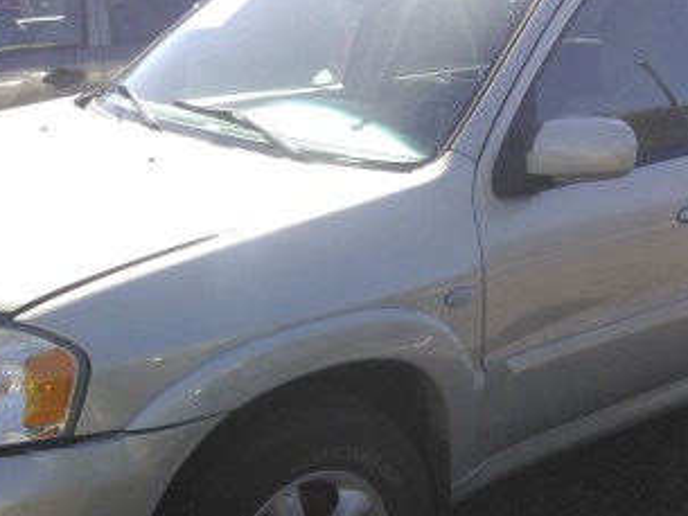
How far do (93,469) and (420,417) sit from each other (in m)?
0.98

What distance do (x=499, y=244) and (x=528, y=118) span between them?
1.25ft

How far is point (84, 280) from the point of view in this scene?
8.12 feet

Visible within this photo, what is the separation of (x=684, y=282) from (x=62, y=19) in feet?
13.6

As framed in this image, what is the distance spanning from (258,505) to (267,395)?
25 cm

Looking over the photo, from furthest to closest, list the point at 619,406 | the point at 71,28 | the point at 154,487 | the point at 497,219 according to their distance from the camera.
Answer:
the point at 71,28 → the point at 619,406 → the point at 497,219 → the point at 154,487

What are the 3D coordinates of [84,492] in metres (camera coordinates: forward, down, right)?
(2.34, 0.47, -0.52)

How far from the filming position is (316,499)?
2830mm

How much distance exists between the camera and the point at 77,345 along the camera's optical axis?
2.37 m

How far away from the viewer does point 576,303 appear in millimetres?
3273

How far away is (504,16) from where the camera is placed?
11.0 ft

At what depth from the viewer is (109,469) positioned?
7.77ft

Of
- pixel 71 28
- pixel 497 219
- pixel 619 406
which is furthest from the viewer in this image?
pixel 71 28

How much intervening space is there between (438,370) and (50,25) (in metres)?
4.34

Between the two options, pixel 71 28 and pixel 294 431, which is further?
pixel 71 28

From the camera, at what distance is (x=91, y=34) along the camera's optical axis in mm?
6627

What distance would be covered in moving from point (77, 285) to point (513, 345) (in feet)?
4.00

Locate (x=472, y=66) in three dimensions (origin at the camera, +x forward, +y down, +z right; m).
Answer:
(3.26, -0.52, 0.35)

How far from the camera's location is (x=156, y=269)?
2520 millimetres

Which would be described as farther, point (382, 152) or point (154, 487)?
point (382, 152)

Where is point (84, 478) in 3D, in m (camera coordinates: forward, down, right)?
(2.34, 0.44, -0.52)

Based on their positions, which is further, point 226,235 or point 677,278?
point 677,278

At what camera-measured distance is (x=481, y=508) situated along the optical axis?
13.1ft
